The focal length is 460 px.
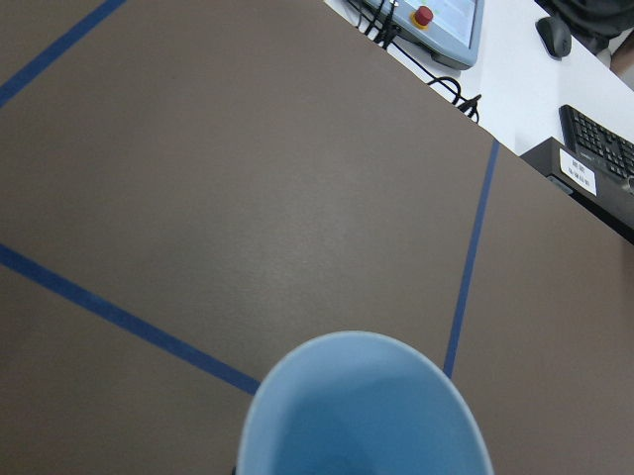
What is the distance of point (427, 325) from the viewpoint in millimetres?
387

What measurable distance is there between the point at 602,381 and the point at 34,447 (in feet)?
1.561

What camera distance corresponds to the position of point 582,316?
1.548 feet

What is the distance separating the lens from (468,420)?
0.520ft

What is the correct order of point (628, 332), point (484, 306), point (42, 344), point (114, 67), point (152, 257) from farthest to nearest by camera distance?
point (628, 332)
point (484, 306)
point (114, 67)
point (152, 257)
point (42, 344)

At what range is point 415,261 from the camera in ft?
1.347

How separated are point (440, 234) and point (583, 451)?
22.7 cm

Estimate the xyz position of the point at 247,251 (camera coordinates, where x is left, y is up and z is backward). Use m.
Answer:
(0.053, -0.012, -0.345)

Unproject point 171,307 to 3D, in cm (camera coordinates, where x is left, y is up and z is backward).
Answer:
(9.7, -4.8, -30.5)

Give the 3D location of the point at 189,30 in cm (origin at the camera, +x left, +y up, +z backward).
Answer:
(11.5, 18.7, -41.4)

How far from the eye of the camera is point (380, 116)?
47.1cm

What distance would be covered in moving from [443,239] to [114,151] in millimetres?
295

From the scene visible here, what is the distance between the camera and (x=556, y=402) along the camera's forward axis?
409mm

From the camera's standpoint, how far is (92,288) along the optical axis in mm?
291

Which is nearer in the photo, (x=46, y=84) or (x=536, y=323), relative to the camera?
(x=46, y=84)

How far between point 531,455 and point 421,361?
287 millimetres

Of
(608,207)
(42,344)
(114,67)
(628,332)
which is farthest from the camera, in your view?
(608,207)

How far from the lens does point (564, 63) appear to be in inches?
34.44

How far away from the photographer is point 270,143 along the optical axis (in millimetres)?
398

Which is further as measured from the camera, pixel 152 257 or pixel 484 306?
pixel 484 306

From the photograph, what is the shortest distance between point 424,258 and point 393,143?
124mm

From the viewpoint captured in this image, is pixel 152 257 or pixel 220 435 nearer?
pixel 220 435
